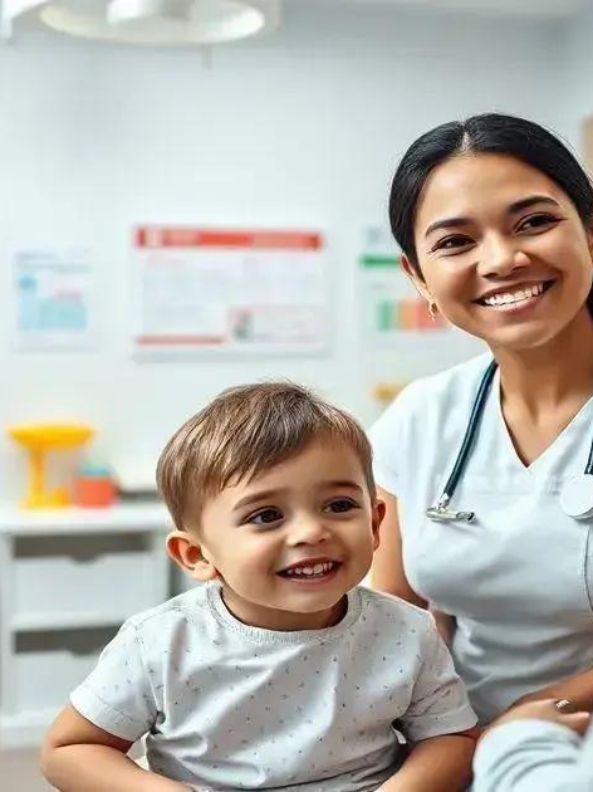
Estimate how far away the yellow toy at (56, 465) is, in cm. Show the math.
Edge pixels: (51, 421), (51, 508)
Physical span ≈ 26.8 cm
Span in the image = 508 − 421 = 87 px
Focal length ≈ 1280 px
Depth = focal length × physical span ÷ span in the image = 1280 × 26.8 ÷ 87 = 394.3 cm
